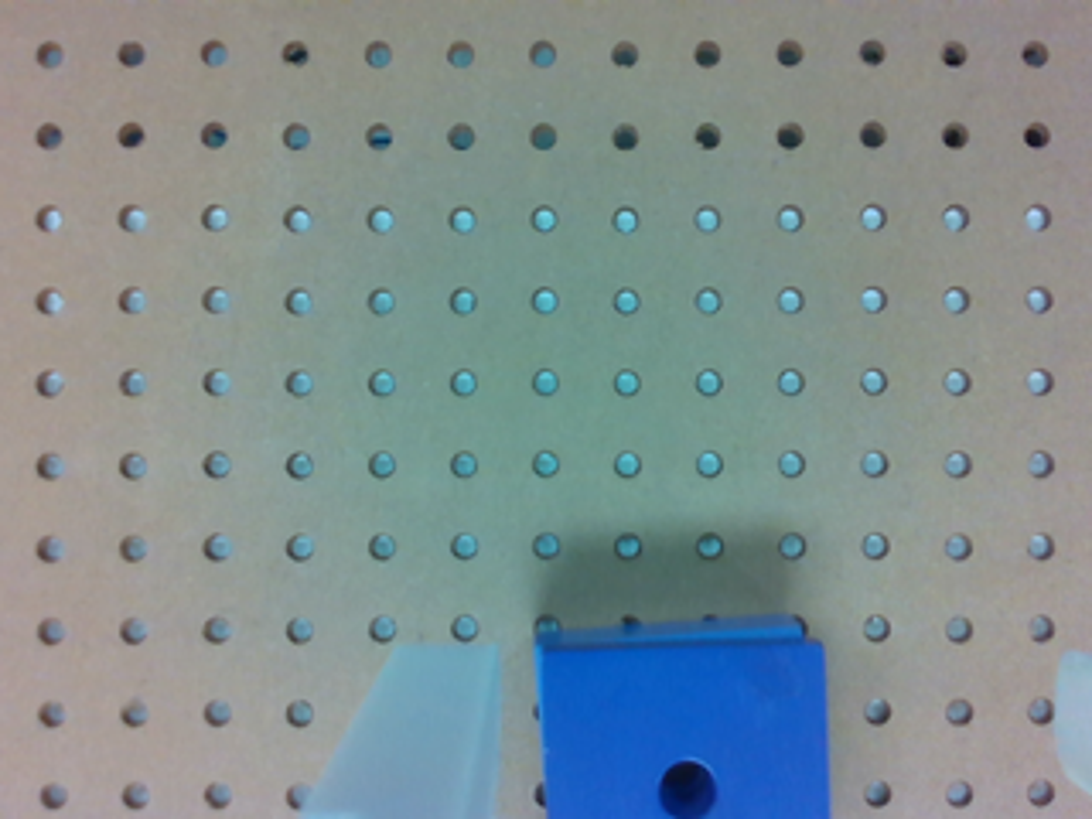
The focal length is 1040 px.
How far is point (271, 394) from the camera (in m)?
0.327
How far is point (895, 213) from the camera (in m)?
0.326
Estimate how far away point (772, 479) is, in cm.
32.6
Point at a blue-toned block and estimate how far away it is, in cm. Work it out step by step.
Position in the image: (684, 718)
Edge pixels: (540, 716), (827, 716)
Size in pixels = 827 − 540 = 287 px
Real size ≈ 8.0 cm
Distance = focal length × real size ÷ size in pixels = 1040 × 8.0 ÷ 287 = 29.0 cm
